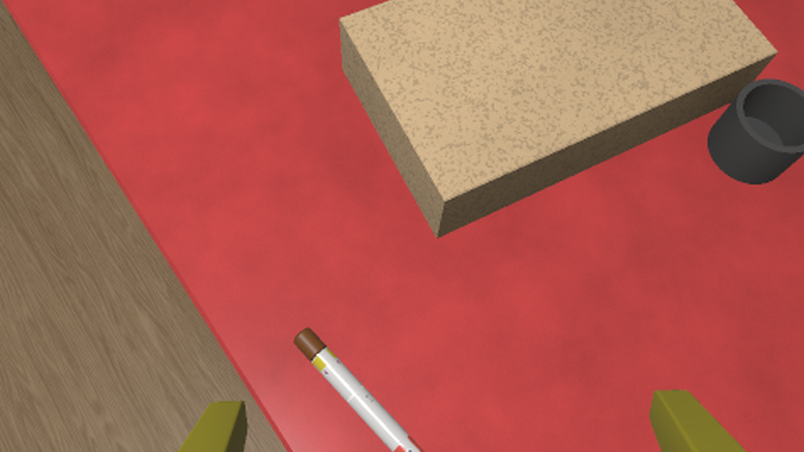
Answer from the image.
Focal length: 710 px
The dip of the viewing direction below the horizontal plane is 67 degrees.
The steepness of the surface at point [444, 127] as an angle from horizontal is 0 degrees.
